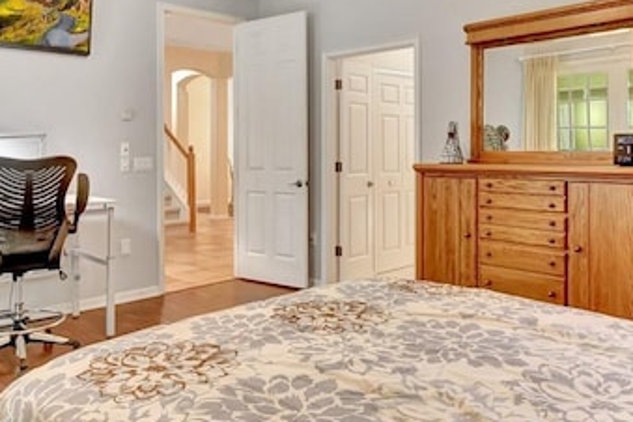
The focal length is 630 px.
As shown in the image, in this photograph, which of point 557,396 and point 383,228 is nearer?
point 557,396

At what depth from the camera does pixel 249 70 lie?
18.7ft

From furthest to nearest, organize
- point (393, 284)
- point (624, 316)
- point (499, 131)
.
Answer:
point (499, 131)
point (624, 316)
point (393, 284)

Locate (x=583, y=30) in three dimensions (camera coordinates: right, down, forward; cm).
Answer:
(155, -104, 367)

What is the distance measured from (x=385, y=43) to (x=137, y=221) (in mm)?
2400

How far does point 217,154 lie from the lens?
10.6 m

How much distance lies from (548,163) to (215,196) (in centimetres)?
760

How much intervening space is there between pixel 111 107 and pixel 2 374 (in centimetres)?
224

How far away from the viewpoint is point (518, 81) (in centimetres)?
400

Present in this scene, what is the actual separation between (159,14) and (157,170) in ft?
4.09

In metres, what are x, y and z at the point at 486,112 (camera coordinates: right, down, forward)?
(1.12, -0.64, 4.16)

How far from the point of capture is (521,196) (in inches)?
140

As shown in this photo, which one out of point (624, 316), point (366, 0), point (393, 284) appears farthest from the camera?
point (366, 0)

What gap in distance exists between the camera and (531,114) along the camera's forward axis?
393 cm

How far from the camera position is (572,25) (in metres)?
3.67

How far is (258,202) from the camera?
5.68 metres

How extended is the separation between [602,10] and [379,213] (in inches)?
100

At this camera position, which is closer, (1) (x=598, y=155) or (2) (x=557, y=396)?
(2) (x=557, y=396)

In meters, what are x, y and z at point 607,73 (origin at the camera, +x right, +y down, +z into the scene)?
(1.67, -0.78, 3.62)

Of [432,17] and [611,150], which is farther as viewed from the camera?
[432,17]

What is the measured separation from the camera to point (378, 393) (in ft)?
4.00

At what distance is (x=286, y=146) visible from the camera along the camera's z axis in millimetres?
5438

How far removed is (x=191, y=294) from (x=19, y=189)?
2.09 m
